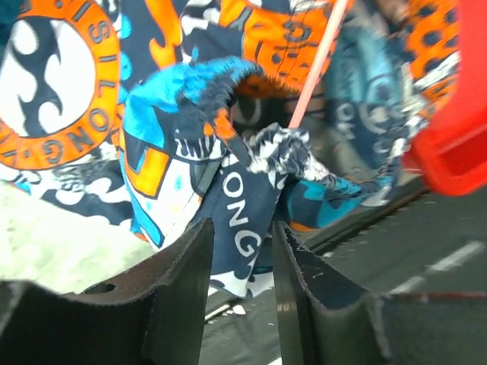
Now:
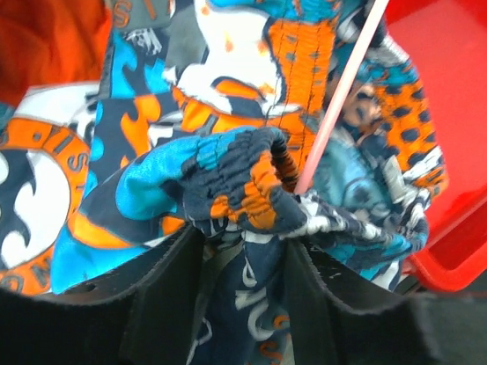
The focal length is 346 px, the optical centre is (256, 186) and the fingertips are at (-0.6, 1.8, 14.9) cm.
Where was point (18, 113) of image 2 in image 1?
out of view
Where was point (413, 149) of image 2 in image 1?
[431, 54]
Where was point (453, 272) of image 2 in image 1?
[458, 178]
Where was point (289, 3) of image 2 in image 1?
out of view
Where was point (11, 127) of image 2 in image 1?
out of view
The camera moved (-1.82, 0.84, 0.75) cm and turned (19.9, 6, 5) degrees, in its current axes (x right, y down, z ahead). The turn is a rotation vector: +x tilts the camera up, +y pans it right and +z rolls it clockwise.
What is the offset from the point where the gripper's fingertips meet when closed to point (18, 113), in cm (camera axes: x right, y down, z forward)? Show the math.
In image 1: out of view, so can't triangulate
Estimated depth ≈ 30.3 cm
Right of the camera ≈ -21.1 cm
Down from the camera ≈ -6.6 cm
From the fingertips = (right, down, depth) − fingertips = (-21.1, -6.6, 30.3) − (-0.6, 1.8, 14.9) = (-20.5, -8.4, 15.4) cm
Is that point where the fingertips would close? no
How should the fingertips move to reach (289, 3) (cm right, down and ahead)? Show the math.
In image 1: out of view, so can't triangulate
Estimated depth ≈ 16.8 cm
Right of the camera = (x − centre x) × depth / focal length = (289 − 256) × 16.8 / 346 = 1.6 cm
Down from the camera = (y − centre y) × depth / focal length = (3 − 186) × 16.8 / 346 = -8.9 cm
From the fingertips = (right, down, depth) − fingertips = (1.6, -8.9, 16.8) − (-0.6, 1.8, 14.9) = (2.2, -10.7, 1.9) cm
Is that point where the fingertips would close? no
